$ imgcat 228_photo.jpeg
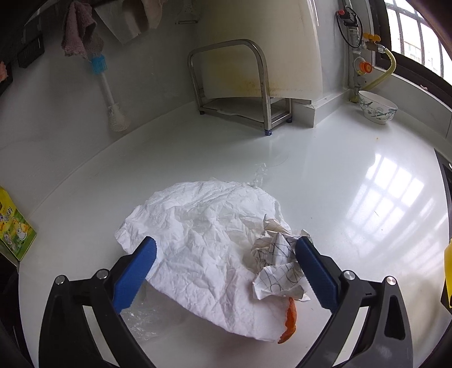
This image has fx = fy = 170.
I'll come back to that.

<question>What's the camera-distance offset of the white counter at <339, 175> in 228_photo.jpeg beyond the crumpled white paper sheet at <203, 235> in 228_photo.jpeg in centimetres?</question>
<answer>7</answer>
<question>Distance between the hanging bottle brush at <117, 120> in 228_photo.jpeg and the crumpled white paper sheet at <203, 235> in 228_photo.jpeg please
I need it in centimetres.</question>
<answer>32</answer>
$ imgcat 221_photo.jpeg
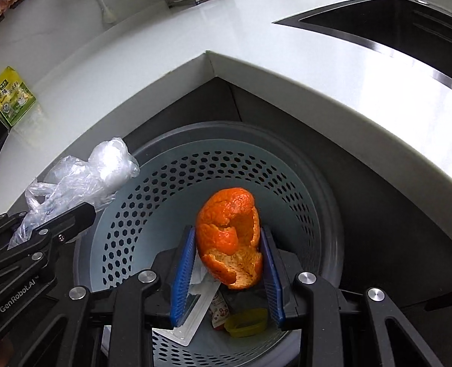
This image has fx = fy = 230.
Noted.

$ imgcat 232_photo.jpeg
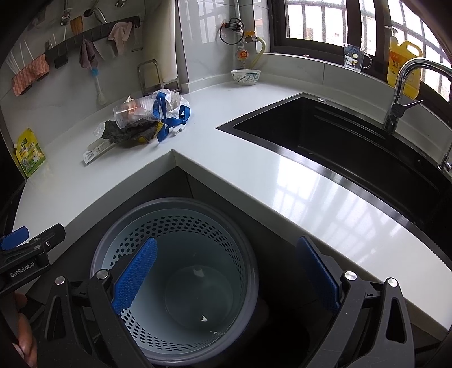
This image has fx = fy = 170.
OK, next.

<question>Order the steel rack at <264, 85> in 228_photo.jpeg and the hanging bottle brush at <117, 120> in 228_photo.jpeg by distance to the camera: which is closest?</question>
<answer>steel rack</answer>
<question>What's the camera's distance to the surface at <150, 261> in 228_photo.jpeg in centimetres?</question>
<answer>9</answer>
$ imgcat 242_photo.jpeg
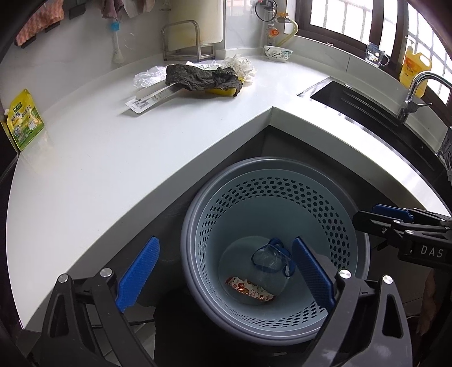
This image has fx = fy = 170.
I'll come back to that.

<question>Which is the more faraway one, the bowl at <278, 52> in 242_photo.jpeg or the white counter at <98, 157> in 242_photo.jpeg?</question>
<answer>bowl</answer>
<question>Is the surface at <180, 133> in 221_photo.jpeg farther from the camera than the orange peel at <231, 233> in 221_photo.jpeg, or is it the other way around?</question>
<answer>surface at <180, 133> in 221_photo.jpeg</answer>
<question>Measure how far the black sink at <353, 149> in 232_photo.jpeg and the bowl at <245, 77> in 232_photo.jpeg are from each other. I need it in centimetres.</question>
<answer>46</answer>
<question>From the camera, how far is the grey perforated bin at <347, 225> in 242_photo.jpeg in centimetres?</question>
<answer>23</answer>
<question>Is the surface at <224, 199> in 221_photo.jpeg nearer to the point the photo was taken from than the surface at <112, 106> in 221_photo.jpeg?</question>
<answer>Yes</answer>
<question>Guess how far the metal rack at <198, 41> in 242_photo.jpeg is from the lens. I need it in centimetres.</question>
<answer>40</answer>
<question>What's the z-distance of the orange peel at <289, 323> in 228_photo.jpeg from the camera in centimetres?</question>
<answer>8</answer>
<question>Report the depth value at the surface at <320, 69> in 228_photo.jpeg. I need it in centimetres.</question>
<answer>16</answer>
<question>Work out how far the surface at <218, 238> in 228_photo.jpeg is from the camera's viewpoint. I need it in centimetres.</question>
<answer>12</answer>
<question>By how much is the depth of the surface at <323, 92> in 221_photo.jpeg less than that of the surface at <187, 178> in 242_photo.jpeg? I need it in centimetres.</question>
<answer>4</answer>
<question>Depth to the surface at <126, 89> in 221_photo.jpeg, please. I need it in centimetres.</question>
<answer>23</answer>
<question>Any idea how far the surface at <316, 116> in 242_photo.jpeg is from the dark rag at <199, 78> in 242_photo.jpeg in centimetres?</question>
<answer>20</answer>
